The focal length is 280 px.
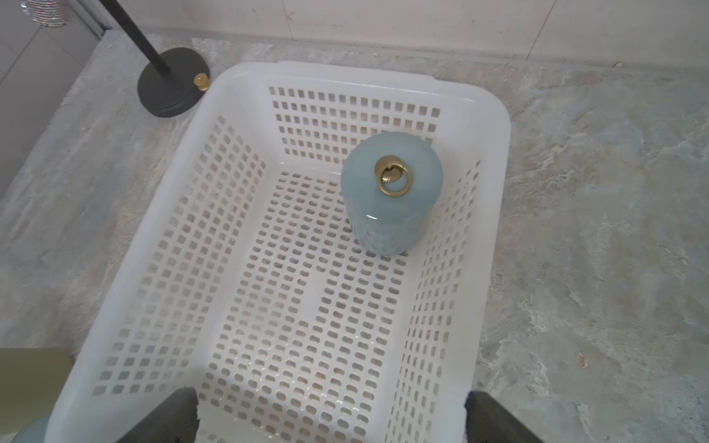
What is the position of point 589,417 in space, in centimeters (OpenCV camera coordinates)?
(19.6, 15.4, 24.3)

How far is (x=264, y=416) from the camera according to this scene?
260 mm

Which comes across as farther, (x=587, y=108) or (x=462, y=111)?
(x=587, y=108)

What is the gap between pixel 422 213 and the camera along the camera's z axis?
0.22m

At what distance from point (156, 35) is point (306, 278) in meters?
0.51

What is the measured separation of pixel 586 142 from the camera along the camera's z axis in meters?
0.33

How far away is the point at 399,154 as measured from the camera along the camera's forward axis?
23.1 centimetres

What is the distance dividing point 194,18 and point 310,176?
0.35m

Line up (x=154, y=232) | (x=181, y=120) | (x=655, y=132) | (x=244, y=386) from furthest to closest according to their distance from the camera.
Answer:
1. (x=181, y=120)
2. (x=655, y=132)
3. (x=244, y=386)
4. (x=154, y=232)

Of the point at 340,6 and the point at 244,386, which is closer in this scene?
the point at 244,386

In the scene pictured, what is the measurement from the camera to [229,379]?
0.901 feet

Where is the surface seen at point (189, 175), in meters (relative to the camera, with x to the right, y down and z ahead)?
(-0.149, -0.038, 0.242)

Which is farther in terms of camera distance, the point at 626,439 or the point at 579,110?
the point at 579,110

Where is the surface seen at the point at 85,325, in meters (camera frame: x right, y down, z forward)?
(-0.339, 0.122, 0.316)

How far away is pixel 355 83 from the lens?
0.26m

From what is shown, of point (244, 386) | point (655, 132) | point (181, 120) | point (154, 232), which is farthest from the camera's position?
point (181, 120)

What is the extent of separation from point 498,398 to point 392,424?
100 mm

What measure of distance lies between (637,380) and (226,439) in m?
0.37

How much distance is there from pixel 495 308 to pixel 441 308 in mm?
99

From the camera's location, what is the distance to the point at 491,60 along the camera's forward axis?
390 mm

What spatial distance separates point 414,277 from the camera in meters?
0.29

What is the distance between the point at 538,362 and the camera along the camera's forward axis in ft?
0.85

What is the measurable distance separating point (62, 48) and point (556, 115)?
82.5cm
